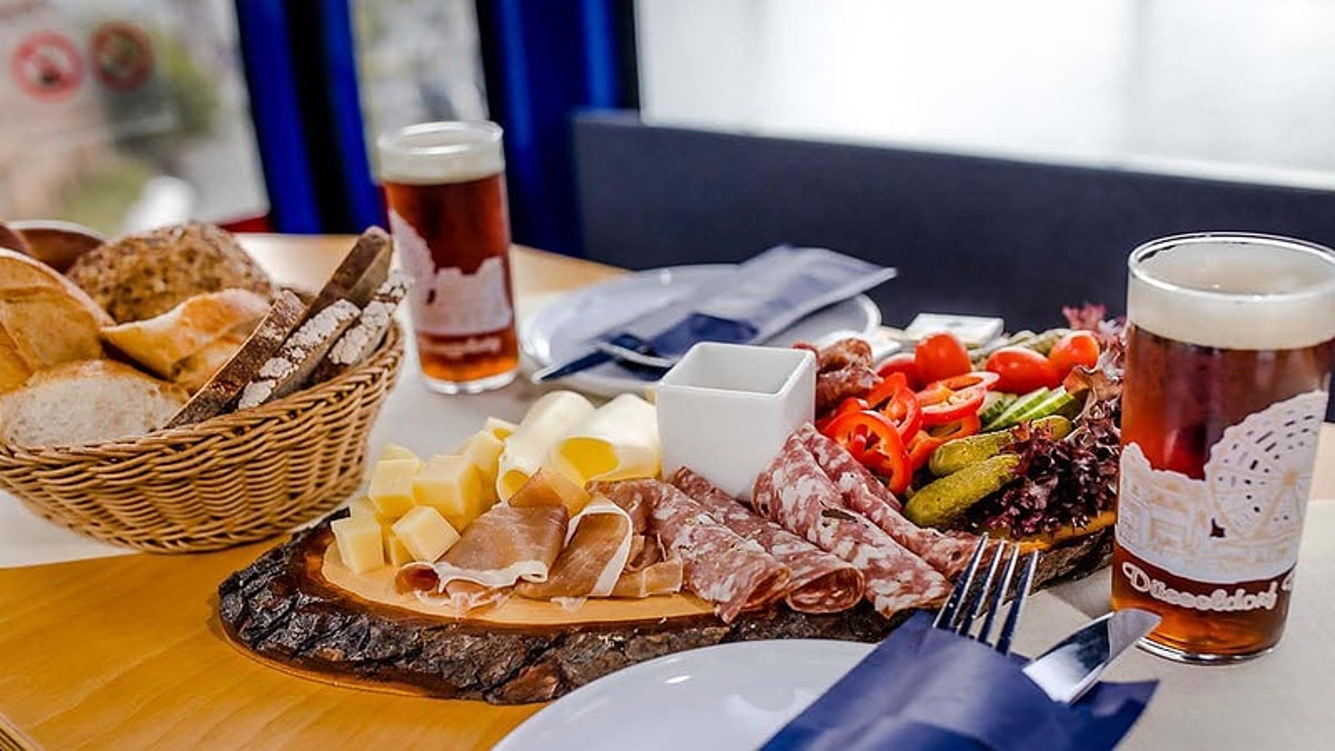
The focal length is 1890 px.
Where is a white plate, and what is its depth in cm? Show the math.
Location: (649, 294)
Edge pixels: (519, 331), (876, 307)
Size in pixels = sqrt((876 - 519)^2 + (331 - 307)^2) = 358 px
Real size ≈ 20.6 cm
Distance from the camera = focal length * real size / size in pixels = 1890 * 20.6 / 358 = 108.8 cm
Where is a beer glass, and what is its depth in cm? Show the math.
Location: (453, 249)
Edge pixels: (436, 122), (476, 393)
Size in pixels = sqrt((476 - 436)^2 + (393 - 122)^2) = 274 px
Real size ≈ 14.5 cm
Distance from the camera = focal length * real size / size in pixels = 1890 * 14.5 / 274 = 100.0 cm
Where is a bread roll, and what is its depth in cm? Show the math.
Location: (166, 271)
Edge pixels: (70, 279), (254, 261)
Size in pixels = sqrt((254 - 70)^2 + (279 - 261)^2) = 185 px
Real size ≈ 9.4 cm
Distance from the camera = focal length * real size / size in pixels = 1890 * 9.4 / 185 = 96.0 cm
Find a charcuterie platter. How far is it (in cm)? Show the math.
Location: (639, 548)
Edge pixels: (219, 608), (1113, 461)
Size in pixels = sqrt((1113 - 219)^2 + (608 - 461)^2) = 906 px
Real size ≈ 37.7 cm
Distance from the camera = focal length * real size / size in pixels = 1890 * 37.7 / 906 = 78.6 cm
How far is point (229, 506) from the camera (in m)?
0.846
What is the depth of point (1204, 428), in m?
0.696
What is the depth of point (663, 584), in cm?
77.4
